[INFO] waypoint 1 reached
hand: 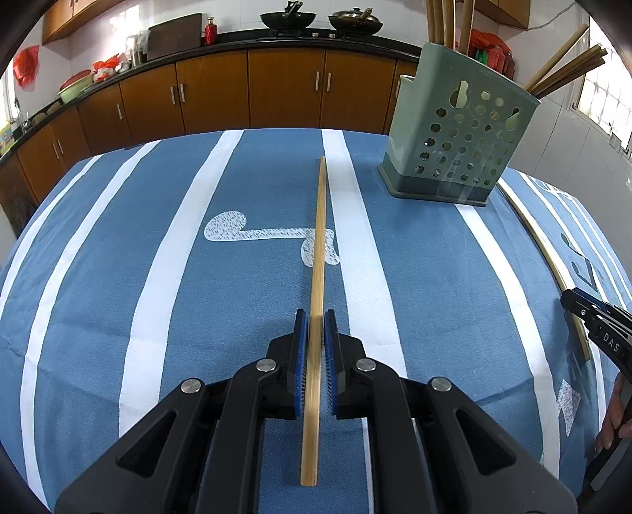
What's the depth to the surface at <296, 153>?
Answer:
24.7 cm.
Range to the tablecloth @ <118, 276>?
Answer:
13.3 cm.
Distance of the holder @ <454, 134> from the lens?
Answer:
15.8 cm.
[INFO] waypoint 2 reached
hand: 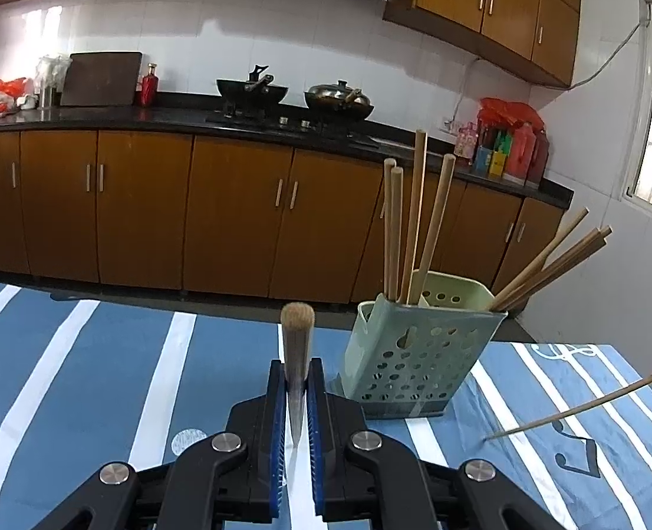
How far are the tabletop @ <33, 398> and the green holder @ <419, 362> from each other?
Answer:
36.3 cm.
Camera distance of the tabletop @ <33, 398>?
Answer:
23.8 cm.
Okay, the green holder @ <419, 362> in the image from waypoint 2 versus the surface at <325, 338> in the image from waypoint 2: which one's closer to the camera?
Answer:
The green holder @ <419, 362> in the image from waypoint 2.
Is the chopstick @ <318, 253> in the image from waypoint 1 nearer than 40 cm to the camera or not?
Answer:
Yep.
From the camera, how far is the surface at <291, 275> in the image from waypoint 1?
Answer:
14.7 cm.
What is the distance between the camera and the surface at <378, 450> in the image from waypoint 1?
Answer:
4.2 cm.
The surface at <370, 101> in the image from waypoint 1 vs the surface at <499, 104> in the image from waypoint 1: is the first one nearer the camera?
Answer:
Nope.
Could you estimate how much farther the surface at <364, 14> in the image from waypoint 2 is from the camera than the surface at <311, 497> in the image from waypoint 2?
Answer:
133.7 cm.
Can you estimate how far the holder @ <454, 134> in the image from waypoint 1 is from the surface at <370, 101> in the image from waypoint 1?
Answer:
120.0 cm.
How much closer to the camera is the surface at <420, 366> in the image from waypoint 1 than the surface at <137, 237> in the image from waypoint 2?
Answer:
119.0 cm.
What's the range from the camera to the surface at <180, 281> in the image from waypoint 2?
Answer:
144.2 cm.
